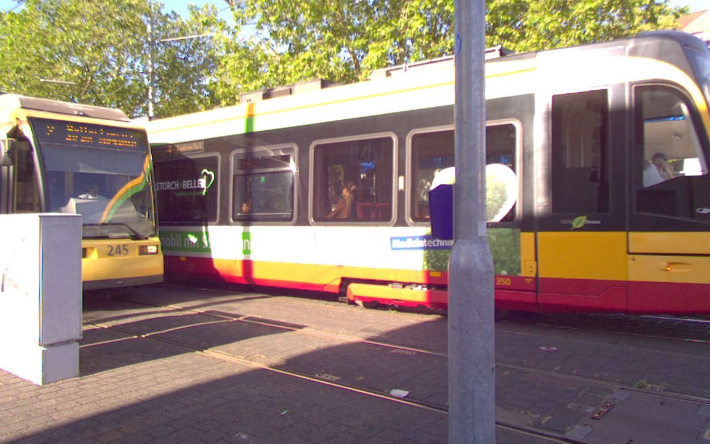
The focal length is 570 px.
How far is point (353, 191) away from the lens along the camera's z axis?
8.18m

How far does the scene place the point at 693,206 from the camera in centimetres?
597

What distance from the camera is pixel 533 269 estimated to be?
6.75m

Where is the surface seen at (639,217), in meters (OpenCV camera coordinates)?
(3.02, -0.05, 6.25)

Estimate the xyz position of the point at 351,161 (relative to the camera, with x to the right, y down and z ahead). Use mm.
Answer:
(-67, -863, 8268)

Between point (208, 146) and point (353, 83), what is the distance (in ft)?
9.99

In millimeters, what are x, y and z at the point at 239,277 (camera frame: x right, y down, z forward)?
(-1976, 930, 9611)

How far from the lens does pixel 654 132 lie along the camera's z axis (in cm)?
818

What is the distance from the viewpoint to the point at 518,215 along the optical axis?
22.5 feet

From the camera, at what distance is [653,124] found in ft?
26.8

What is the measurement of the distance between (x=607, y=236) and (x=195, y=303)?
246 inches

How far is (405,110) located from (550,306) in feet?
10.0

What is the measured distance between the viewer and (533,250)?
265 inches

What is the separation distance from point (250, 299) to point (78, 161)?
3524 mm

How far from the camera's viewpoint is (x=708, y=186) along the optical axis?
19.3 feet

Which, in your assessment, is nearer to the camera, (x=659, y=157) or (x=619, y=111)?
(x=619, y=111)

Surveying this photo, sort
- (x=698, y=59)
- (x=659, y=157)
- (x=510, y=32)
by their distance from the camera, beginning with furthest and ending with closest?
(x=659, y=157)
(x=698, y=59)
(x=510, y=32)

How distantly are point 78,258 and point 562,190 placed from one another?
16.8ft

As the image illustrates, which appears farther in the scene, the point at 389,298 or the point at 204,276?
the point at 204,276

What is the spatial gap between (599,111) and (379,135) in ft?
9.22

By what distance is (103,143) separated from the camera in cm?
928

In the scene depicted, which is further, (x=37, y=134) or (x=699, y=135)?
(x=37, y=134)

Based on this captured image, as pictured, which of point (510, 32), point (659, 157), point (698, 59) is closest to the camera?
point (510, 32)
